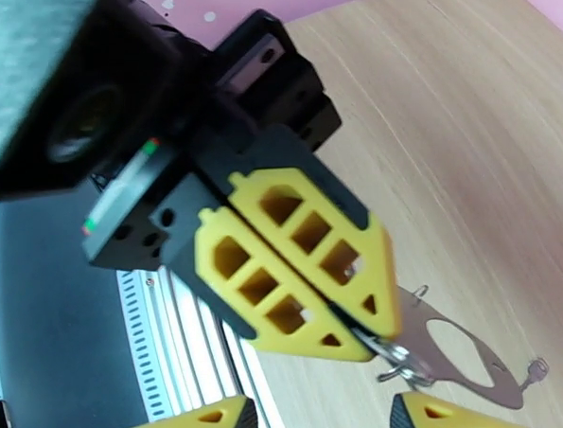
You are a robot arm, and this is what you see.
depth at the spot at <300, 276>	11.0 centimeters
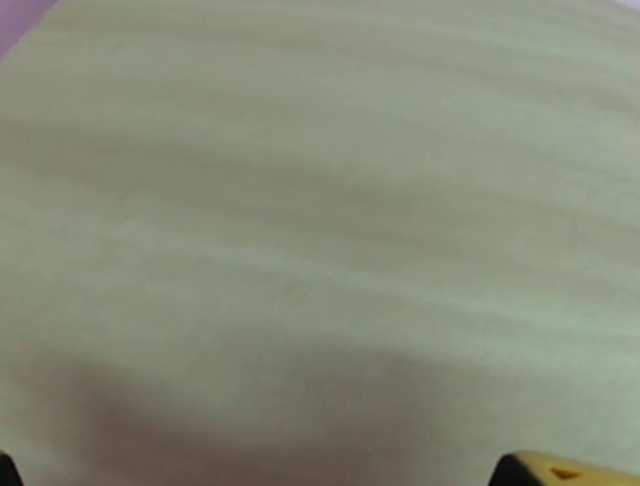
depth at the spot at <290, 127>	26.1 centimeters
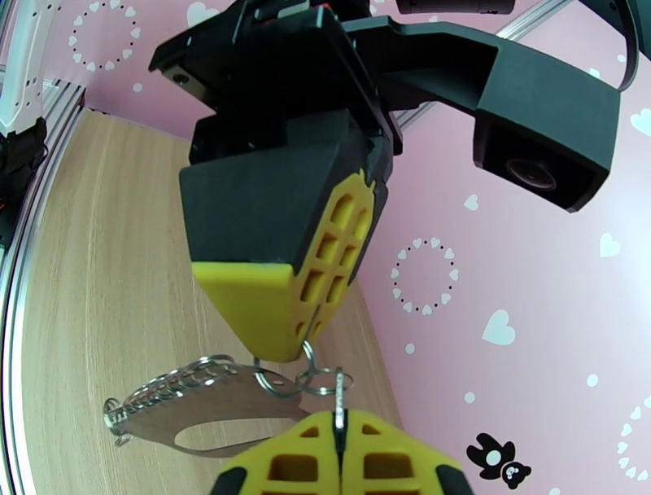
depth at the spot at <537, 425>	48.6 centimeters
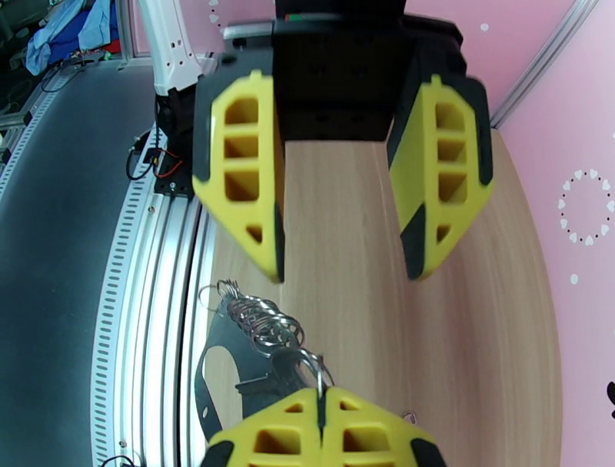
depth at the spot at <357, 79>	11.4 centimeters
